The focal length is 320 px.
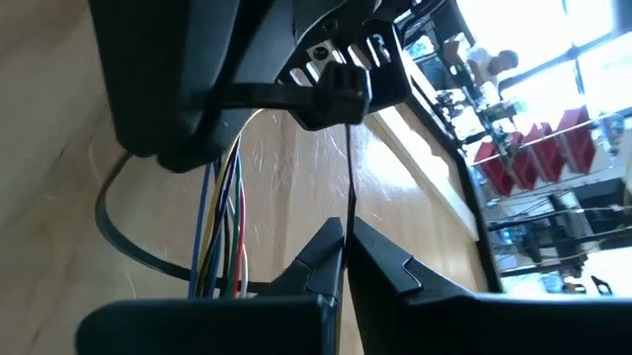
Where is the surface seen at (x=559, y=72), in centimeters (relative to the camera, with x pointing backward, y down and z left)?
(-317.5, -106.6, -244.4)

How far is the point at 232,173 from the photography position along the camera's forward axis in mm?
189

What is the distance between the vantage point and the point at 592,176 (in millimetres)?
3209

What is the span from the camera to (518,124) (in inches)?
131.57

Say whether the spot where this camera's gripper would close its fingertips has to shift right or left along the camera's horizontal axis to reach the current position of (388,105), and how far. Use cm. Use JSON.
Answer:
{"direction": "right", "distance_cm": 2.3}

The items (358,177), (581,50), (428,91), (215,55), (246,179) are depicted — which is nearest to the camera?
(215,55)

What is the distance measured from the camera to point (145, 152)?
1.90 inches

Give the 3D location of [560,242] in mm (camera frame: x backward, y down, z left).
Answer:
(-2809, 565, -2170)

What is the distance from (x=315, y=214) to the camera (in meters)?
0.24

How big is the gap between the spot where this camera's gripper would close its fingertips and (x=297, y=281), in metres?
0.05

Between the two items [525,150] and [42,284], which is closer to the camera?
[42,284]

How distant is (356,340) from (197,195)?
0.497ft

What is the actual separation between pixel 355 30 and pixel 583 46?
4058mm

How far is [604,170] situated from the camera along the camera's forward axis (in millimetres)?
3173

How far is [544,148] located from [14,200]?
13.186 feet

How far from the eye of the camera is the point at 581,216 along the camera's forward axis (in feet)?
9.05

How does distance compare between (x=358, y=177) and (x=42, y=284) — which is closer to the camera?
(x=42, y=284)

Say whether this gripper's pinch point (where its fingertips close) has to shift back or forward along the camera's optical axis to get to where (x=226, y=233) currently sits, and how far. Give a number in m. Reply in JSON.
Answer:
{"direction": "forward", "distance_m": 0.060}

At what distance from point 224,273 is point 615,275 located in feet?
11.10

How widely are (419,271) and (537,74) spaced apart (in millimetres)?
4017

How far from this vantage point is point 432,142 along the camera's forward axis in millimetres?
570

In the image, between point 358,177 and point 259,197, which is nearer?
point 259,197

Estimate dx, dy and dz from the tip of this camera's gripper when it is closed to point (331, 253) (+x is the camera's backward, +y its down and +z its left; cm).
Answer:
(3.4, -0.1, 0.7)

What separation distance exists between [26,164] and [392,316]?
139 mm

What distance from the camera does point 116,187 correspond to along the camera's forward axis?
14.0cm

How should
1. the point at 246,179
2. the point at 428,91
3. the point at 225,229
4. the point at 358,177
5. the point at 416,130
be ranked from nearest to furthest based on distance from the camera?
the point at 225,229 < the point at 246,179 < the point at 358,177 < the point at 416,130 < the point at 428,91

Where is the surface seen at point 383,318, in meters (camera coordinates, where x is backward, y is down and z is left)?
(-0.065, 0.029, -0.014)
